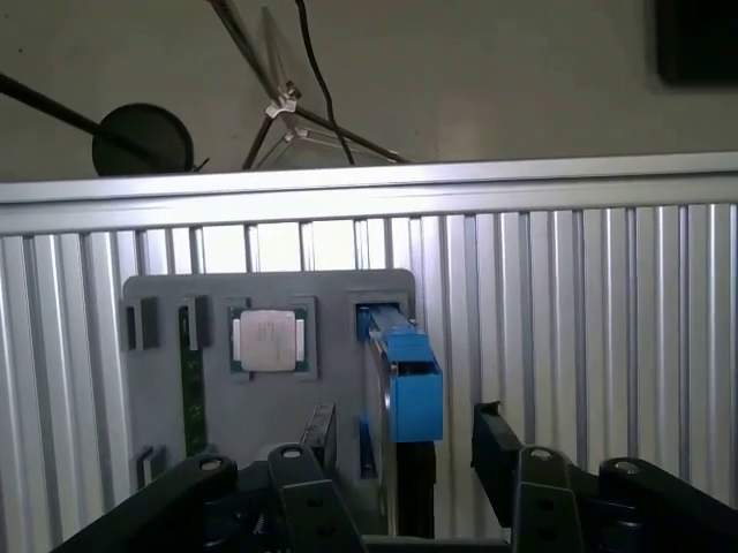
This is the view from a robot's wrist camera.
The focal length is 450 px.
Distance from the disk located at (404, 386) to the narrow green circuit strip located at (193, 386) (inches)?
Answer: 7.7 inches.
Find which of the disk located at (404, 386) and the slatted metal tabletop located at (600, 300) lies farther from the camera.
Answer: The slatted metal tabletop.
Looking at this photo, what's the depth of the spot at (439, 521) (inches)?
Answer: 13.4 inches.
What's the spatial distance between the small pale square chip located at (268, 341) and the grey holder located at (163, 403) (inches)?
Answer: 3.7 inches.
i need the depth for the narrow green circuit strip located at (193, 386)
In inches, please.
Answer: 12.2 inches.
Which is the closer of the two, the spot at (438, 19) or the small pale square chip located at (268, 341)?
Answer: The small pale square chip located at (268, 341).
How far does the camera sit from the grey holder located at (163, 403) (inches)?
Answer: 12.8 inches.
Find the distance between the spot at (668, 78) and the camera. In inches, please.
Answer: 44.7 inches.
